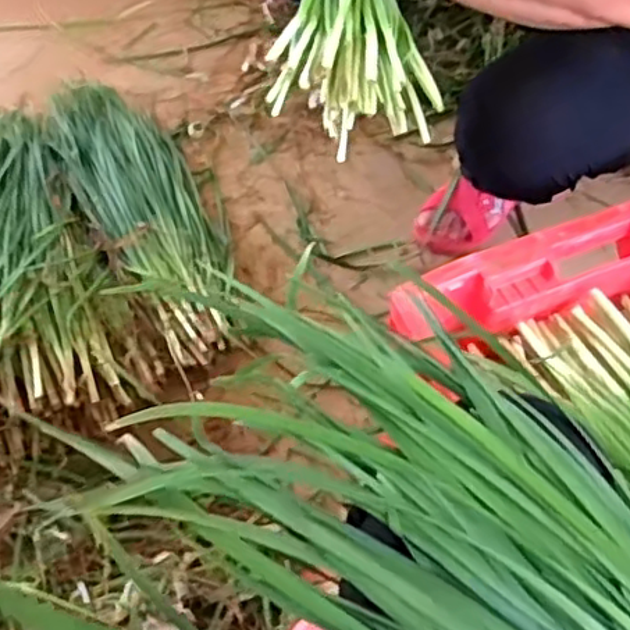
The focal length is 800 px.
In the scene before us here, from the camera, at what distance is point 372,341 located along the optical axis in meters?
0.444

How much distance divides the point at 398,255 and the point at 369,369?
723mm

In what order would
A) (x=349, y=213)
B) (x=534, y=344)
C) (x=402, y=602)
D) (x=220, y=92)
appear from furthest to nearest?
(x=220, y=92)
(x=349, y=213)
(x=534, y=344)
(x=402, y=602)

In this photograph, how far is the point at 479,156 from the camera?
875mm

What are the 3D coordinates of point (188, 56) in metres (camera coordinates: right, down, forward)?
(-0.218, -0.446, 1.340)

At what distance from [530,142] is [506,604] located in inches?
21.99

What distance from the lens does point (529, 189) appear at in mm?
866

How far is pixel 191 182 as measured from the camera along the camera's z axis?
3.776 ft

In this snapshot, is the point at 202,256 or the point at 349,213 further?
the point at 349,213

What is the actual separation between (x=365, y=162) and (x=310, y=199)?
0.122 metres

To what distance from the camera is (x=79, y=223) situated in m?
1.048

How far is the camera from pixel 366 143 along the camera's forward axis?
126.2cm

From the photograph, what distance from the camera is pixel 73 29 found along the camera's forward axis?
53.85 inches

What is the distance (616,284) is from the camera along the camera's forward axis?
0.807 m

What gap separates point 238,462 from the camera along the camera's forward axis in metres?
0.430

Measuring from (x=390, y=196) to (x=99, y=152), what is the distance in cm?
43.3

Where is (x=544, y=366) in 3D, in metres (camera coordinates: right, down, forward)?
(0.192, 0.042, 0.696)

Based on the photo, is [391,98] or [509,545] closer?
[509,545]

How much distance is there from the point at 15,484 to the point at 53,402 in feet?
0.324

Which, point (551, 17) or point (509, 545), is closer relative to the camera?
point (509, 545)

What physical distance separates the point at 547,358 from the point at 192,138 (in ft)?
2.331

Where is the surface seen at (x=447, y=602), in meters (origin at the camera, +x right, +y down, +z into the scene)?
(0.063, 0.137, 0.404)

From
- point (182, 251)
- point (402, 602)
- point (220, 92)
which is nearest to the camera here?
point (402, 602)
